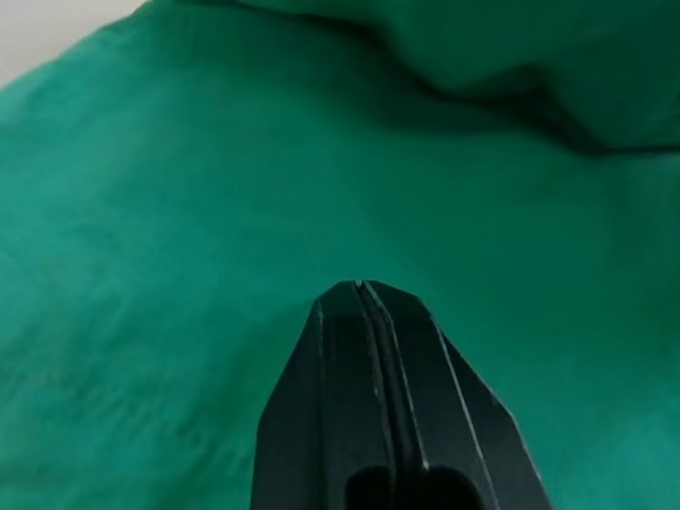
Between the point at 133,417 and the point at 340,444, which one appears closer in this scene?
the point at 340,444

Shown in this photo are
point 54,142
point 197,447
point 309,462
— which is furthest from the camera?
point 54,142

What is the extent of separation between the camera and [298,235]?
0.362ft

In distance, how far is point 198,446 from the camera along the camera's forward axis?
0.08 m

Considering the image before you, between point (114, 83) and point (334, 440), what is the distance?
0.11 meters

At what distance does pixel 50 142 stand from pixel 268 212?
5.3 cm

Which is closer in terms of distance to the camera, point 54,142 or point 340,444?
point 340,444

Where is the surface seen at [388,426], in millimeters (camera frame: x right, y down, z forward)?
(5, 20, 63)

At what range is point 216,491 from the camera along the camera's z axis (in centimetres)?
8.0

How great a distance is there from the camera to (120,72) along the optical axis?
132 millimetres

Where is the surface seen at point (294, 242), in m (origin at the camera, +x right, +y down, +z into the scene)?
(-0.009, -0.003, 0.109)

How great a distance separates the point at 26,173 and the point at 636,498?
0.423ft

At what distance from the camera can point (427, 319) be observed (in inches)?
3.07

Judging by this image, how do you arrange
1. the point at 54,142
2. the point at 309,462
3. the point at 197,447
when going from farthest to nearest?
the point at 54,142, the point at 197,447, the point at 309,462

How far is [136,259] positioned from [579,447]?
0.280ft

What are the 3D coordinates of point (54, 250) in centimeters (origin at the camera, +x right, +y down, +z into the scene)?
(-5.4, -0.1, 9.8)

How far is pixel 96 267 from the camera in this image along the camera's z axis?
9.7cm

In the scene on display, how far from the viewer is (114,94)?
0.420 ft

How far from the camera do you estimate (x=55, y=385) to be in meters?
0.08

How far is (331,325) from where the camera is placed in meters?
0.07

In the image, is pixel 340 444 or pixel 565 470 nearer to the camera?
pixel 340 444
